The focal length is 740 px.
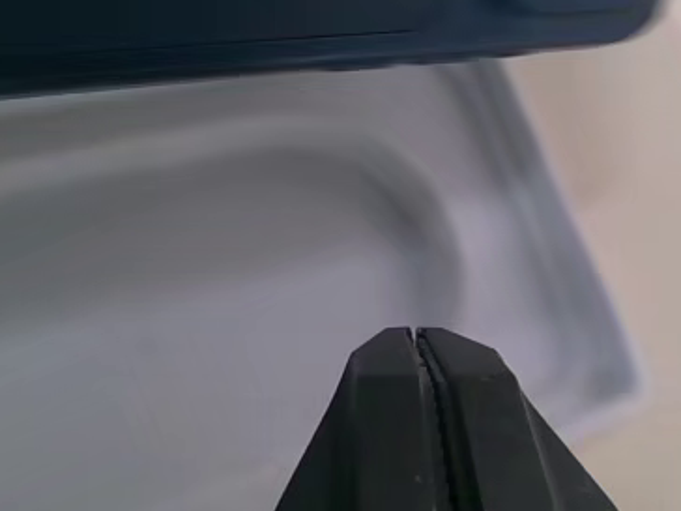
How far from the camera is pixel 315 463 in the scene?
7.0cm

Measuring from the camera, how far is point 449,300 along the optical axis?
0.154m

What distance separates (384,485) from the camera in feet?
0.207

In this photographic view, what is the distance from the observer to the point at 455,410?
71mm

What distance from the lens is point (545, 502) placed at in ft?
0.203

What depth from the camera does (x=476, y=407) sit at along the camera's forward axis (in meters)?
0.071

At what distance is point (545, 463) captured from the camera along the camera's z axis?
0.219ft

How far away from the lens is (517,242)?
0.164 m

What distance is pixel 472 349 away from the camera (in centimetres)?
8.5
